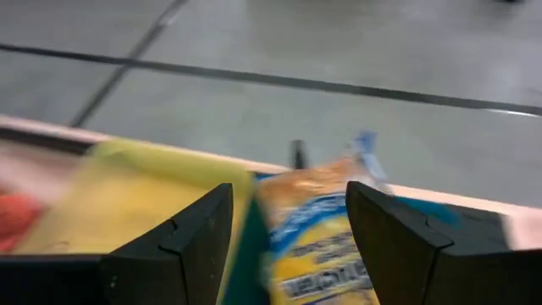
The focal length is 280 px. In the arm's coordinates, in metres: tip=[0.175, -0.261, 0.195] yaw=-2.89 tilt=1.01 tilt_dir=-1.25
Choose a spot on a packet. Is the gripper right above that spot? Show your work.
Packet: pixel (317, 271)
Where the gripper would land: (300, 273)
Offset right in the picture ≈ 0.013 m
Offset up in the picture ≈ 0.001 m
Picture right, in the arm's axes = (cos(yaw), sin(yaw)) = (cos(-2.89), sin(-2.89)) = (-0.969, -0.249)
Picture up, in the arm's axes = (-sin(yaw), cos(yaw)) = (0.249, -0.969)
Move = offset right * picture right + offset up * picture up = 0.013 * (-0.969, -0.249) + 0.001 * (0.249, -0.969) = (-0.012, -0.004) m
Target = tip + move = (0.175, -0.261) + (-0.012, -0.004) = (0.163, -0.265) m
Distance to move = sqrt((-0.012)^2 + (-0.004)^2) = 0.013 m
Lined up (within 0.02 m)? 0.013 < 0.02, so yes
